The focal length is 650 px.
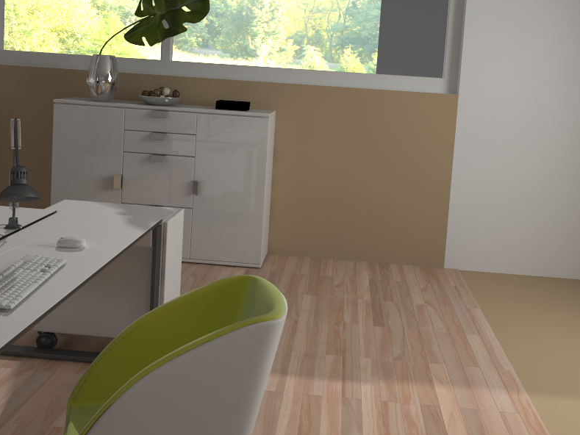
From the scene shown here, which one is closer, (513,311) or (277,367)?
(277,367)

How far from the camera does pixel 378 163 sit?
15.7ft

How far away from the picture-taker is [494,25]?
4477 mm

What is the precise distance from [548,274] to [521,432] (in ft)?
7.70

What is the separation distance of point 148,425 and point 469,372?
204 centimetres

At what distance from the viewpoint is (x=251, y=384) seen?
1697 mm

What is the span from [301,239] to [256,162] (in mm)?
793

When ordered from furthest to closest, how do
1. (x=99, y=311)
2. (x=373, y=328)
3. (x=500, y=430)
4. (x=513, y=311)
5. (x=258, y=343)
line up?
(x=513, y=311) > (x=373, y=328) > (x=99, y=311) > (x=500, y=430) > (x=258, y=343)

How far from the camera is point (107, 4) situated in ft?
15.8

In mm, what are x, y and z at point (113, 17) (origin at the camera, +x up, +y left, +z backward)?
(1520, 1348, -4819)

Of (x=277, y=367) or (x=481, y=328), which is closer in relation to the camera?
(x=277, y=367)

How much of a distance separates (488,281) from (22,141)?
363 cm

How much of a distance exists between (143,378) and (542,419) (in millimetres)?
1963

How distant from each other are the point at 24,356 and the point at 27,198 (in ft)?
3.60

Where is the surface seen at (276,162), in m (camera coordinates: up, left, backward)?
(0.42, 0.10, -4.85)

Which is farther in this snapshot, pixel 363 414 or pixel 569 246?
pixel 569 246

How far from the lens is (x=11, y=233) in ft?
8.83

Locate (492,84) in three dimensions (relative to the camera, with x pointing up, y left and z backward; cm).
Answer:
(96, -148, -458)

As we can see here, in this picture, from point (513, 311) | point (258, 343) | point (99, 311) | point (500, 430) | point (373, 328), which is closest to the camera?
point (258, 343)

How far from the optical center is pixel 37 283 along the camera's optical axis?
2099 millimetres

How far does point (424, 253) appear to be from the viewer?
16.1ft

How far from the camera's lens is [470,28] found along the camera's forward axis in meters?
4.50

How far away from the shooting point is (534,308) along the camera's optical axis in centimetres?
420
